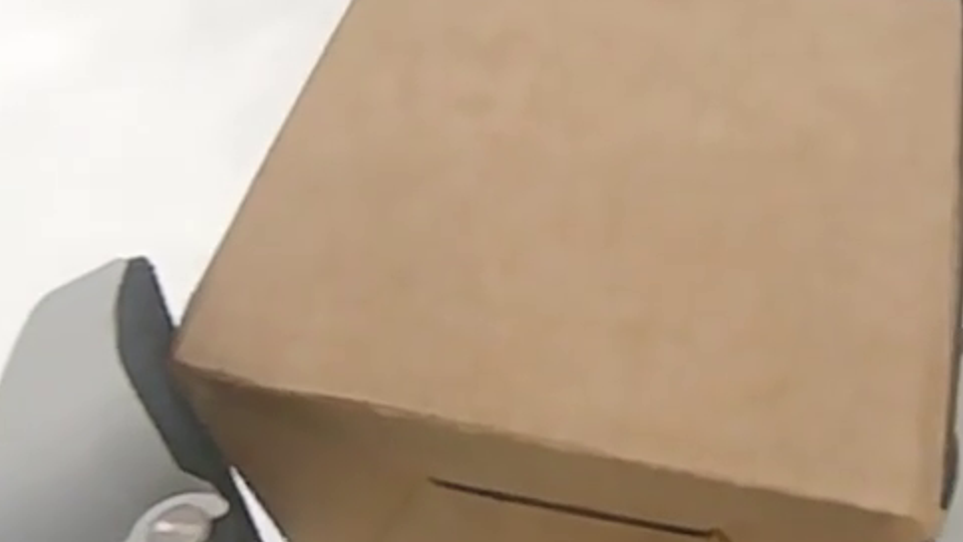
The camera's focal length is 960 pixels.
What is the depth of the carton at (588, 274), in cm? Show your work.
Actual size ≈ 8.0 cm
Opposite edges: (248, 195), (955, 360)
Size in pixels = √((955 - 248)² + (360 - 195)²) = 726 px
Depth = focal length · actual size / size in pixels = 960 · 8.0 / 726 = 10.6 cm
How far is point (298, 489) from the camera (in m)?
0.116
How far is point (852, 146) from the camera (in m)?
0.112
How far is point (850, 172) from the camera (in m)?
0.110
